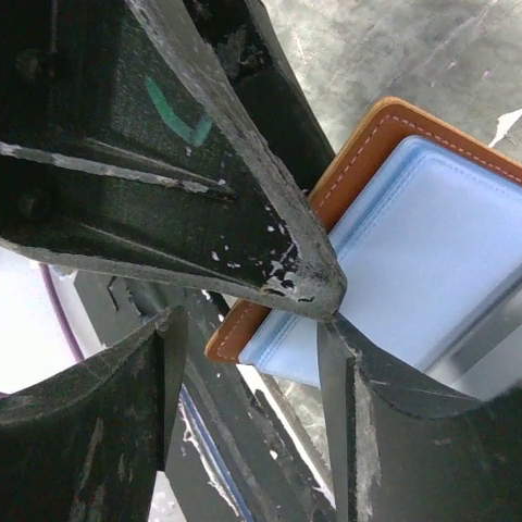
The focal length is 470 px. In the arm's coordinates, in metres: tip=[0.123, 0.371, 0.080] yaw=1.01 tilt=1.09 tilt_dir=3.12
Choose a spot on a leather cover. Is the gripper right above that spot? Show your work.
Leather cover: at (394, 122)
Where the gripper would land: (251, 317)
Gap right in the picture ≈ 0.050 m
Gap up in the picture ≈ 0.052 m
Picture right, in the arm's axes = (cos(yaw), sin(yaw)) = (cos(1.01), sin(1.01)) = (0.532, 0.847)
Picture up, in the arm's axes = (-sin(yaw), cos(yaw)) = (-0.847, 0.532)
Move = gap right × picture right + gap up × picture up = 0.050 × (0.532, 0.847) + 0.052 × (-0.847, 0.532) = (-0.017, 0.070) m
Target = tip + move = (0.123, 0.371) + (-0.017, 0.070) = (0.106, 0.441) m
Distance to move = √((-0.017)² + 0.070²) = 0.072 m
Lined up (within 0.02 m)? 0.072 ≥ 0.02, so no
